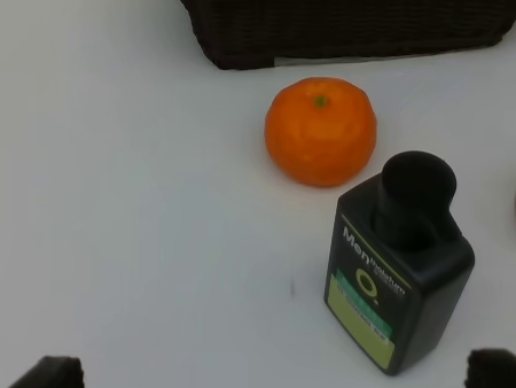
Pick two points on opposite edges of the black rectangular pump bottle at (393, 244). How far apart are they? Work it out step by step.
Real size ~ 8.1 cm
Opposite edges: (351, 189), (450, 316)
Apparent size = sqrt((450 - 351)**2 + (316 - 189)**2) = 161 px
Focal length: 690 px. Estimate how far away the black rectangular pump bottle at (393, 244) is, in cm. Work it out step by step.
Distance = focal length * real size / apparent size = 690 * 8.1 / 161 = 34.7 cm
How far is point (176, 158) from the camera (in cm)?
48.1
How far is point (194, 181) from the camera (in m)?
0.47
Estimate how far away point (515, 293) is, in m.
0.42
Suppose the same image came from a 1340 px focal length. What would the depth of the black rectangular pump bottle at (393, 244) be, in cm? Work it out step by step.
Distance = focal length * real size / apparent size = 1340 * 8.1 / 161 = 67.4 cm
